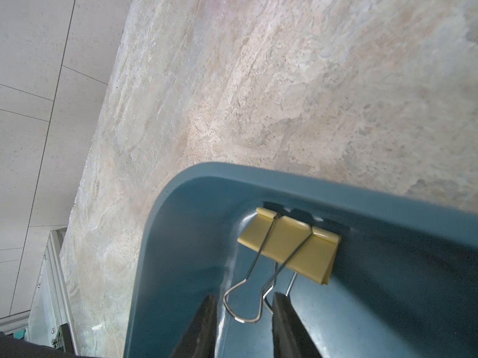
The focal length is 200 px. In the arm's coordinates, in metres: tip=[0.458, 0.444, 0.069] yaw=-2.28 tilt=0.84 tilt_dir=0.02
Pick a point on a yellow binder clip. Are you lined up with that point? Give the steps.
Yellow binder clip: at (292, 249)
Going straight down, the gripper lands at: (282, 281)
Error right in the picture ≈ 0.013 m
Error up in the picture ≈ 0.020 m
Picture right, in the arm's axes = (cos(yaw), sin(yaw)) = (cos(-2.28), sin(-2.28)) = (-0.651, -0.759)
Picture up, in the arm's axes = (-sin(yaw), cos(yaw)) = (0.759, -0.651)
Move = error right · picture right + error up · picture up = 0.013 · (-0.651, -0.759) + 0.020 · (0.759, -0.651) = (0.007, -0.023) m
Target = tip + move = (0.458, 0.444) + (0.007, -0.023) = (0.465, 0.421) m
Length of the move = √(0.007² + (-0.023)²) = 0.024 m
Lined up (within 0.02 m)? 0.024 ≥ 0.02, so no
